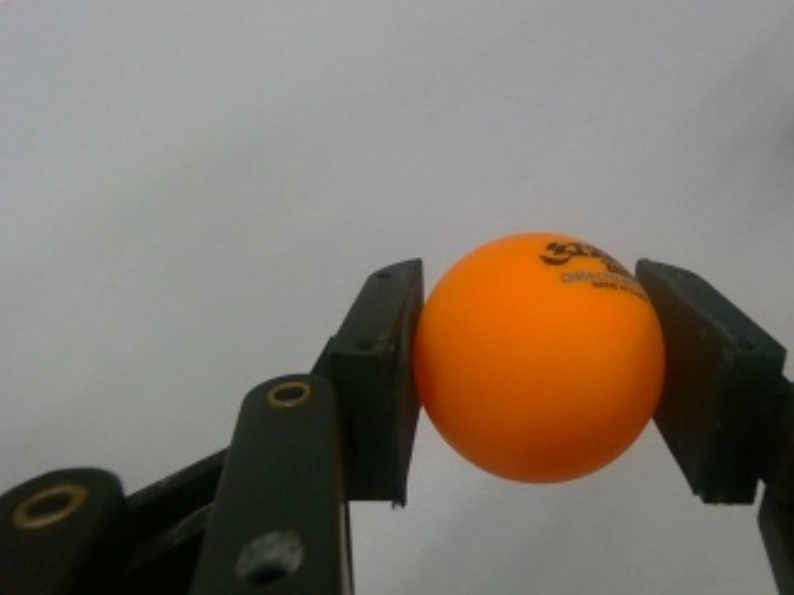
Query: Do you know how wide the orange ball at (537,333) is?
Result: 4 cm
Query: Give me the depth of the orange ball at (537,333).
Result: 8 cm
